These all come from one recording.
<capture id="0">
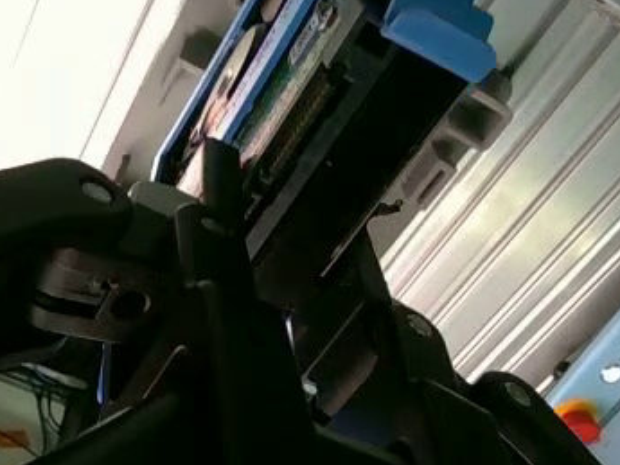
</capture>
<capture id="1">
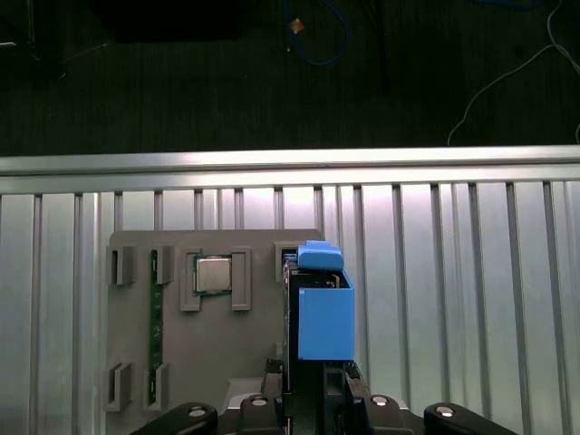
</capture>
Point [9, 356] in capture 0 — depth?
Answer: Approximately 96 mm
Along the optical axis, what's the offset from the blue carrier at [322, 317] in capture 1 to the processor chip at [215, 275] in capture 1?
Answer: Approximately 208 mm
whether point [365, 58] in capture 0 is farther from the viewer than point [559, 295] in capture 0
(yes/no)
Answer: No
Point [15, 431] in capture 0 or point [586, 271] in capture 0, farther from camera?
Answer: Point [15, 431] in capture 0
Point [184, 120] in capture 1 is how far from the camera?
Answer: Approximately 1154 mm
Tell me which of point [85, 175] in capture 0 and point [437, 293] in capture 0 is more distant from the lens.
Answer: Point [437, 293] in capture 0
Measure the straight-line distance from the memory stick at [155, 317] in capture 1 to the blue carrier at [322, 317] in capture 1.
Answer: Approximately 241 mm
